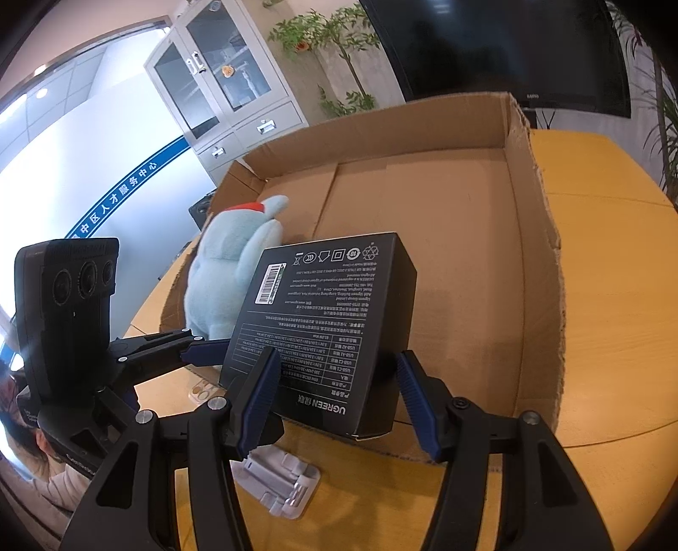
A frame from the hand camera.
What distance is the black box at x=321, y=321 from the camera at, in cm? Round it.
It's roughly 12 centimetres from the lens.
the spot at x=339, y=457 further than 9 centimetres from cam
yes
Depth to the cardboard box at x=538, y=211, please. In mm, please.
About 149 millimetres from the camera.
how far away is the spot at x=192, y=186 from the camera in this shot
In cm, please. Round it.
Maybe 134 centimetres.
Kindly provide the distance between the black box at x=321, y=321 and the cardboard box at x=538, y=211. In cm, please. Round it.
Looks like 18 centimetres.
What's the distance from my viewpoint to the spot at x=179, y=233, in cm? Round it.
Estimated at 136 centimetres.
